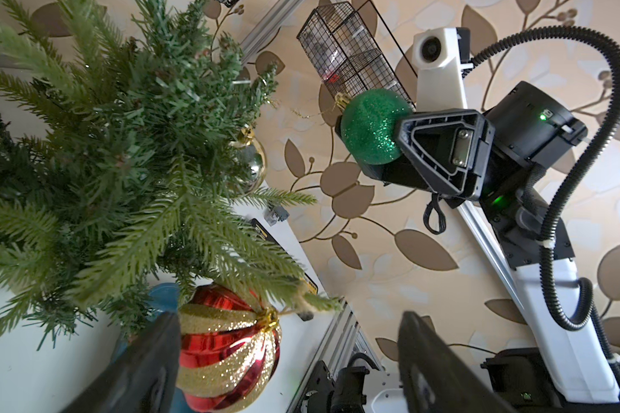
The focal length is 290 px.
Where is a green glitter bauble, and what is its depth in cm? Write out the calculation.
Location: (372, 115)
Opposite edges: (341, 117), (393, 130)
Apparent size = √((393 - 341)² + (130 - 117)²) = 54 px
Physical size ≈ 4.3 cm
Depth = focal length · physical size / apparent size = 290 · 4.3 / 54 = 23.1 cm
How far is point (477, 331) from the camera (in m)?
0.692
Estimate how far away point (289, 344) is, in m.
0.605
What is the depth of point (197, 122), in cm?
18.7
